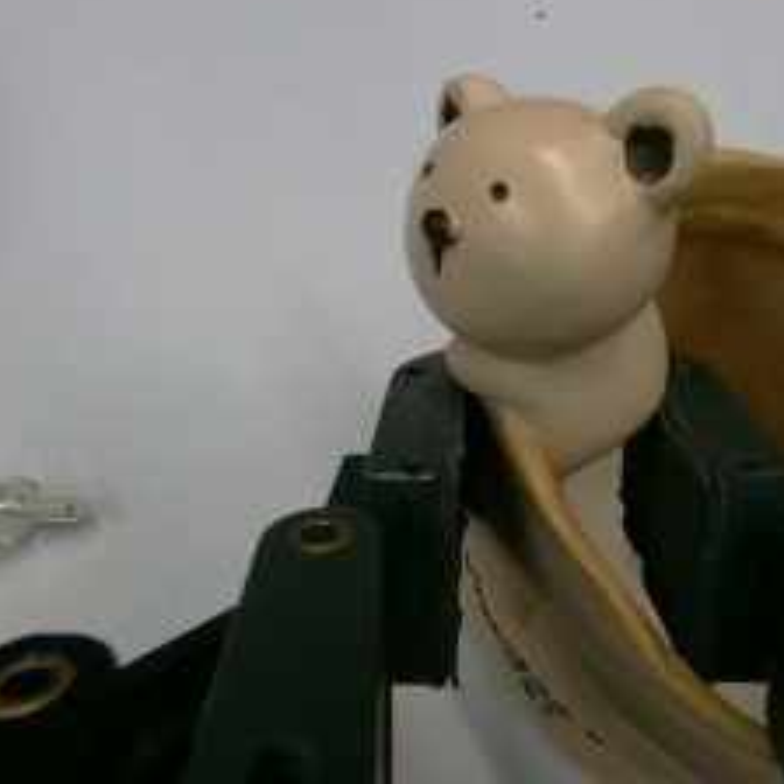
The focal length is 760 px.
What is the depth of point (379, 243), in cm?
19.4
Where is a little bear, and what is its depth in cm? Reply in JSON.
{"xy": [551, 183], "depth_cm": 7.0}
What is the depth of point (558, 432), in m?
0.085
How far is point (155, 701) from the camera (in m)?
0.062
